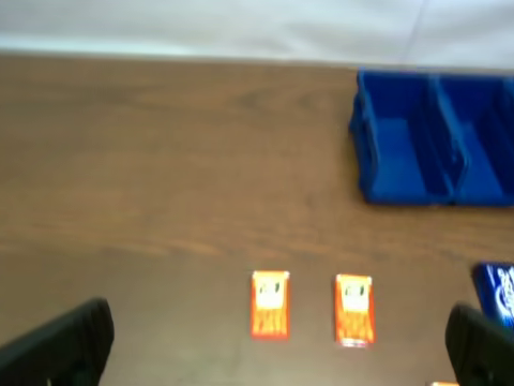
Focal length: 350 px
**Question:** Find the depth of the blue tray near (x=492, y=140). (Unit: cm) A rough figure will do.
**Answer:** 45 cm or so.

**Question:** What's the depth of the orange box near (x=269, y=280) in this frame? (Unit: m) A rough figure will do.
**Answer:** It's 0.35 m away.

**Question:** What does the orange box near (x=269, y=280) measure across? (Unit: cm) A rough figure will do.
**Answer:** Around 4 cm across.

